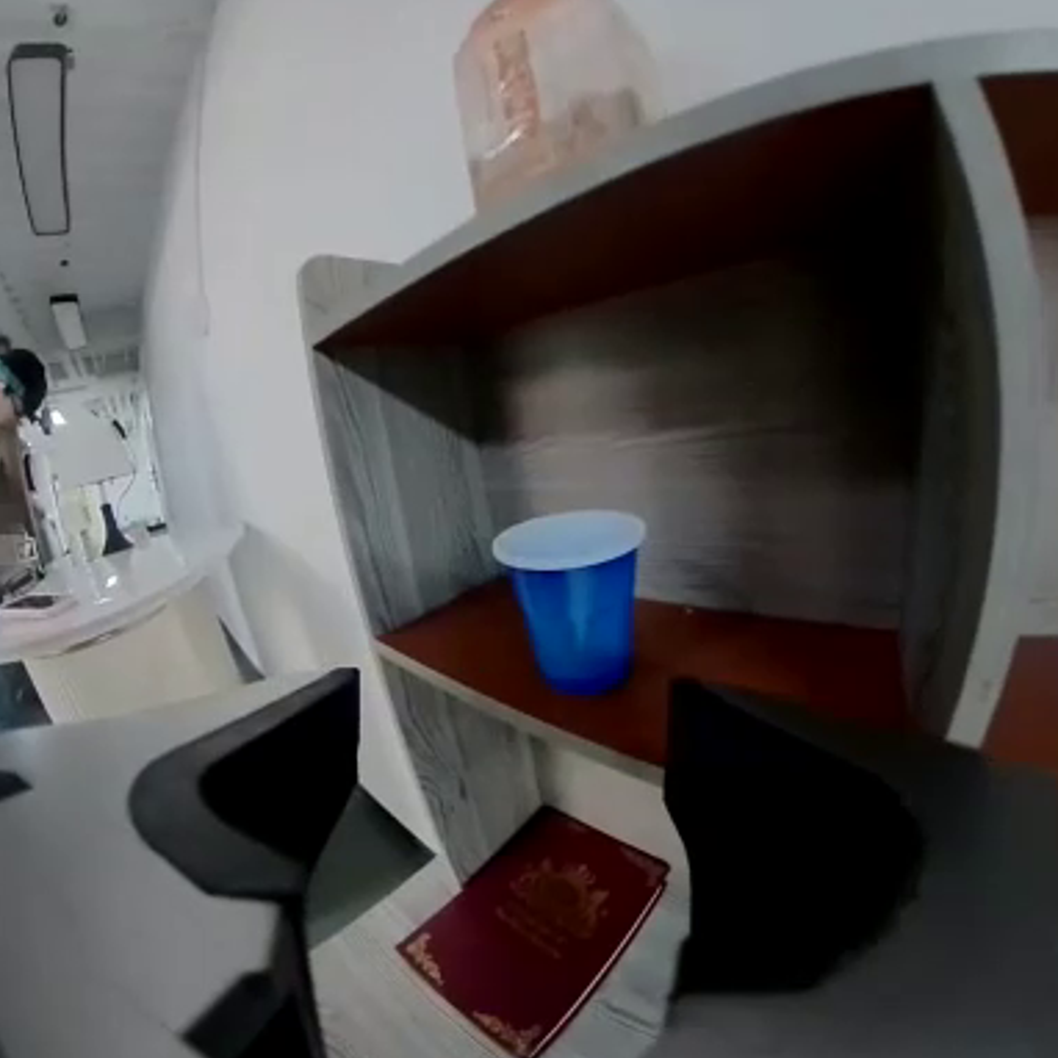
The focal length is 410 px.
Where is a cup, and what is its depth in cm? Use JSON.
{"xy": [577, 599], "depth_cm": 17.5}
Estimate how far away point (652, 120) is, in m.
0.146
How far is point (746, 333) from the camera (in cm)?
20.4
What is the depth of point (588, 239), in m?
0.152
